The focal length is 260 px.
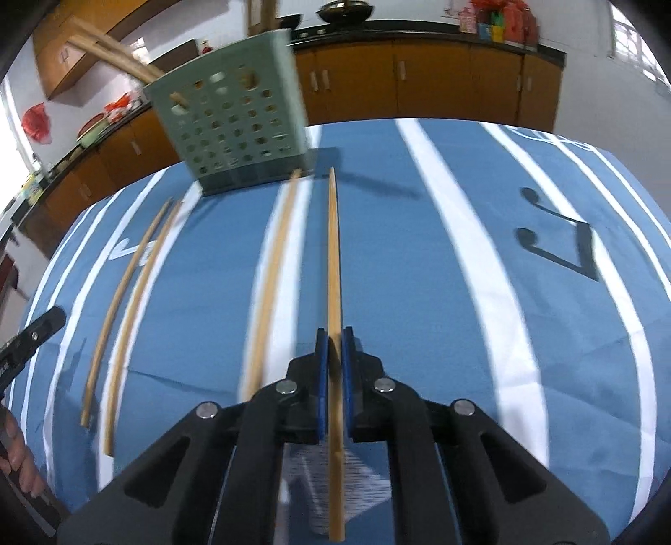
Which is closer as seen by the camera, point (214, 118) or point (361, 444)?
point (361, 444)

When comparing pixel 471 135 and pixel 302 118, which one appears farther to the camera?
pixel 471 135

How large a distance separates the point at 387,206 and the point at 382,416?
16.0 cm

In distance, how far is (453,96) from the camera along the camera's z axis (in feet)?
3.41

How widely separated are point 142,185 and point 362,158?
0.37m

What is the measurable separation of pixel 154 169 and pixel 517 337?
5.974 feet

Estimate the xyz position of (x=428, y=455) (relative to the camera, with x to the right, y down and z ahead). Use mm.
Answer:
(21, 41, 45)

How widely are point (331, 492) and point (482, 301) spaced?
12.7 cm

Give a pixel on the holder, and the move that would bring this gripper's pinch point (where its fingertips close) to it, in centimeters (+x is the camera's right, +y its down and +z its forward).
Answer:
[235,126], offset (-8.9, -16.6, 6.0)

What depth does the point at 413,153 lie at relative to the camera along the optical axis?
0.24 metres

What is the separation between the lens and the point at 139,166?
1.20 m

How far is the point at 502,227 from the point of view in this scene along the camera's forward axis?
162 mm

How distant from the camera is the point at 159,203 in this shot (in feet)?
0.88

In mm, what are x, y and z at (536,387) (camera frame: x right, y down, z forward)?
(106, 60, 94)

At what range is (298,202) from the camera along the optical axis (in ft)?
0.69

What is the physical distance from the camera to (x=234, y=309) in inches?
6.06

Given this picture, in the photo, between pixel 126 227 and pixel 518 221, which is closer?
pixel 518 221

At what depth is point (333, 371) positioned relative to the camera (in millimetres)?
112
